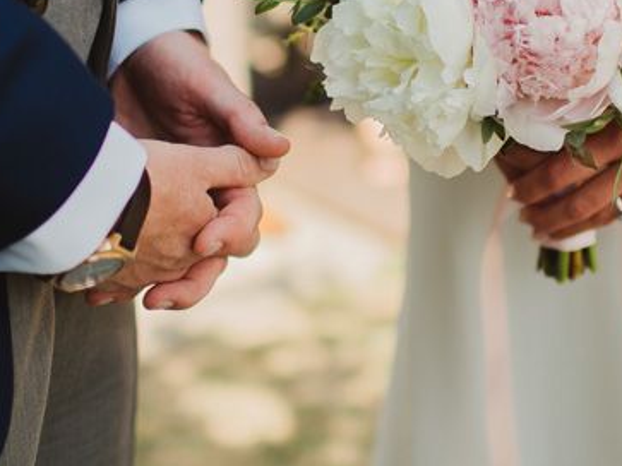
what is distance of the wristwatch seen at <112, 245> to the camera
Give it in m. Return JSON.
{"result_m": 1.21}
